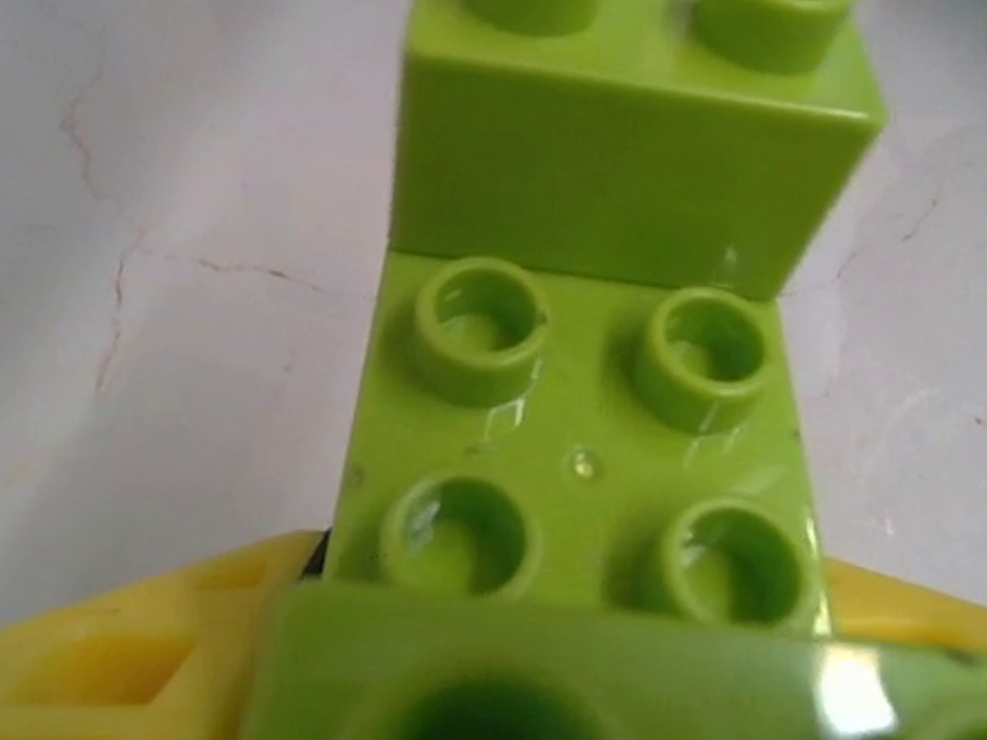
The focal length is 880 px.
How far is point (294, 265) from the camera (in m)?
0.202
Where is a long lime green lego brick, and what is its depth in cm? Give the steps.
Position in the image: (579, 441)
Opposite edges: (357, 415), (803, 462)
Span in the image = sqrt((803 - 357)^2 + (462 - 415)^2) = 448 px
True span ≈ 3.2 cm
Depth = focal length * true span / span in the image = 880 * 3.2 / 448 = 6.3 cm
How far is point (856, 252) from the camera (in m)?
0.222
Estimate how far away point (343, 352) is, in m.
0.188
